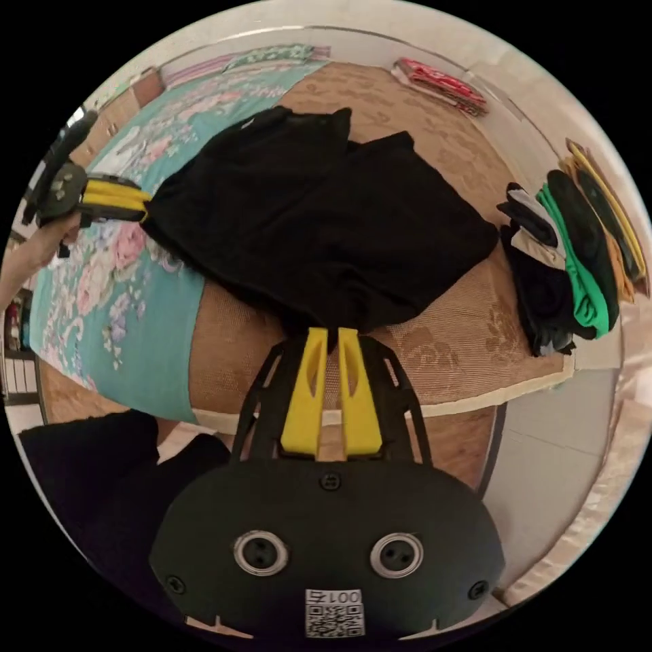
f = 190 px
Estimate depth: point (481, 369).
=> 23.7 centimetres.
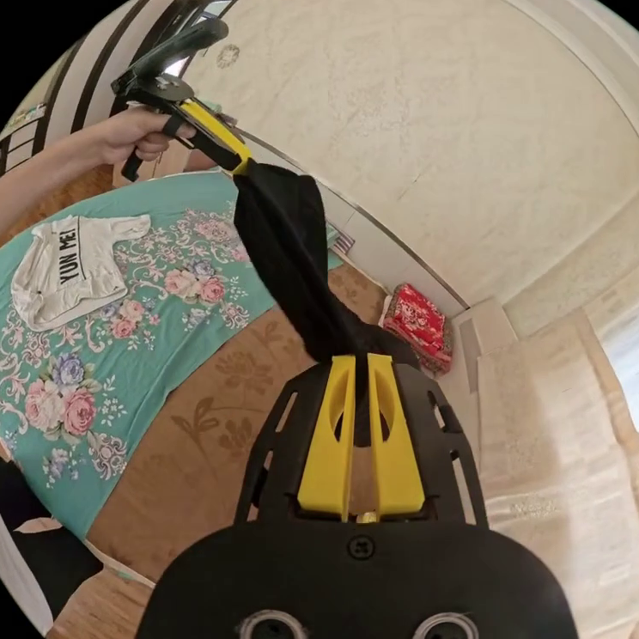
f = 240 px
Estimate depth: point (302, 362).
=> 97.6 centimetres.
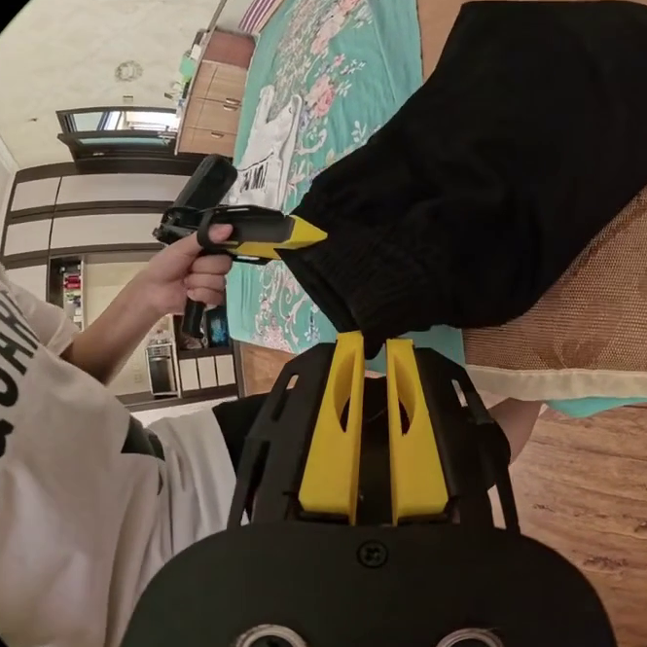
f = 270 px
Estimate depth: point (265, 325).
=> 79.8 centimetres.
